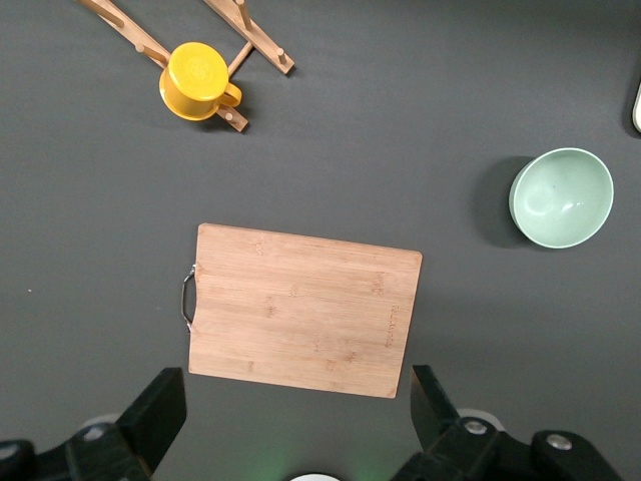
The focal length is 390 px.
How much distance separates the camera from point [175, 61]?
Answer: About 42.6 centimetres.
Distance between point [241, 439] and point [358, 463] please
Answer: About 19.8 centimetres.
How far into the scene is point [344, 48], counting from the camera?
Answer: About 52.9 centimetres.
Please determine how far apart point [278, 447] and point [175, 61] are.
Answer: About 58.6 centimetres.
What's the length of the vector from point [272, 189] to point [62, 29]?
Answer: About 35.5 centimetres.
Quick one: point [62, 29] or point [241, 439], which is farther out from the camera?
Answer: Point [241, 439].
